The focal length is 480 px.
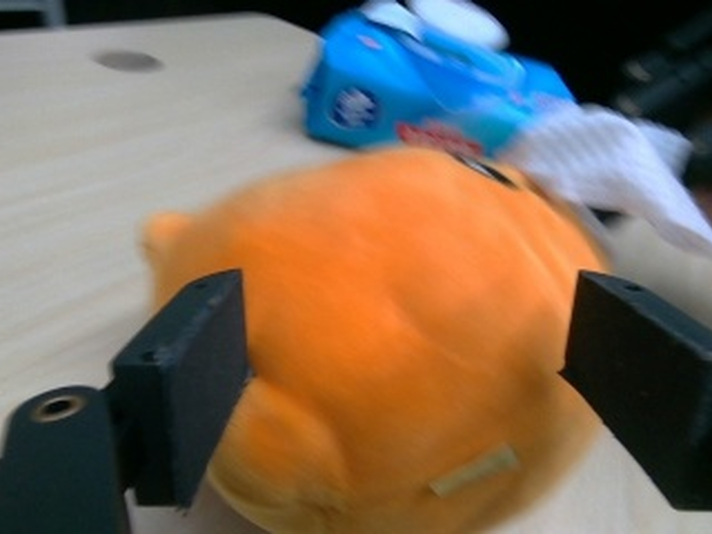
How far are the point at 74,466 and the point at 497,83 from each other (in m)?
0.35

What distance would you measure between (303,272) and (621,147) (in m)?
0.10

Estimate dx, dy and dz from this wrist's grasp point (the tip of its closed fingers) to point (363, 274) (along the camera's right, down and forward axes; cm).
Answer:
(-1.0, -0.6, 0.9)

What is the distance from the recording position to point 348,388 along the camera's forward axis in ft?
0.35

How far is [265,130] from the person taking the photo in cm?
35.4

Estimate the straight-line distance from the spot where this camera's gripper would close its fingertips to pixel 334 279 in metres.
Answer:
0.02

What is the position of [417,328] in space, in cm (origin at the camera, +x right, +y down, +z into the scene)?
(1.5, 1.5, 11.8)

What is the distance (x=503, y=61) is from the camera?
14.92 inches

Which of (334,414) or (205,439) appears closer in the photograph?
(205,439)

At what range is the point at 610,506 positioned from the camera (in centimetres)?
17.3

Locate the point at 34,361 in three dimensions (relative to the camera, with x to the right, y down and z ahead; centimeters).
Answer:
(-11.6, 3.4, 17.6)

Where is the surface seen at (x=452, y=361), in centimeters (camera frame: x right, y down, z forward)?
(2.3, 2.2, 11.4)

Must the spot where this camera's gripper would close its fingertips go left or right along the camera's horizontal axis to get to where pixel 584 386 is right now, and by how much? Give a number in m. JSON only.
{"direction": "right", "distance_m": 0.032}

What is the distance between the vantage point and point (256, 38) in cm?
51.9

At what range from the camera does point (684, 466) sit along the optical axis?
0.07 metres

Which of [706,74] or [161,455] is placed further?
[706,74]

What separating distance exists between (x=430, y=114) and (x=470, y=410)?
0.840 ft

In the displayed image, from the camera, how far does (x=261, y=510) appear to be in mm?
96

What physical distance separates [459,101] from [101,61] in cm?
29.1

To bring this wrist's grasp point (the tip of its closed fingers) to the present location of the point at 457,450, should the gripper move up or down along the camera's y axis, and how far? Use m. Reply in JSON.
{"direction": "down", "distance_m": 0.035}

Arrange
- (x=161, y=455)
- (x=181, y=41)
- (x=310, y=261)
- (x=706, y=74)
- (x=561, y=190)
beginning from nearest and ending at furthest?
(x=161, y=455) → (x=310, y=261) → (x=561, y=190) → (x=706, y=74) → (x=181, y=41)

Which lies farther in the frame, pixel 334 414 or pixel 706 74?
pixel 706 74

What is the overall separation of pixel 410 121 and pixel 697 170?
0.661ft

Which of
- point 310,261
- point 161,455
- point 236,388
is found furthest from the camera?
point 310,261

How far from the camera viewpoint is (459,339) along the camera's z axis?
118mm

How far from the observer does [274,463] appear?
0.09 meters

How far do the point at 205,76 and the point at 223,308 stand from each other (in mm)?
384
